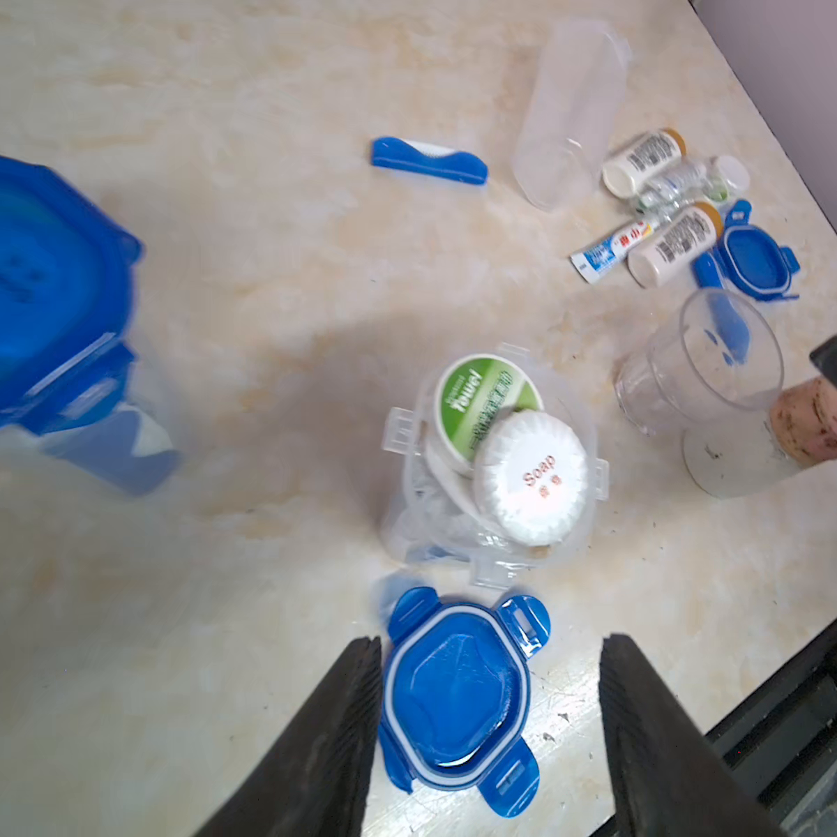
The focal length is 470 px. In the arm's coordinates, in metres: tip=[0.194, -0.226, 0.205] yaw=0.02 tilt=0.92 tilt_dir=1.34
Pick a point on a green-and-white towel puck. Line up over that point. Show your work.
Green-and-white towel puck: pixel (484, 395)
Going straight down, the gripper lands at: (380, 636)
Gap right in the image ~ 0.018 m
Gap up in the image ~ 0.082 m
Image right, in the arm's axes = (cos(yaw), sin(yaw)) = (cos(0.02), sin(0.02)) = (1.000, 0.020)
Image up, in the arm's axes = (-sin(yaw), cos(yaw)) = (-0.020, 1.000)
Move = gap right * image right + gap up * image up = 0.018 * (1.000, 0.020) + 0.082 * (-0.020, 1.000) = (0.016, 0.082) m
New position = tip + move = (0.194, -0.226) + (0.016, 0.082) = (0.210, -0.144) m
Distance to move = sqrt(0.016**2 + 0.082**2) = 0.084 m
Already lined up (within 0.02 m)? 0.084 >= 0.02, so no
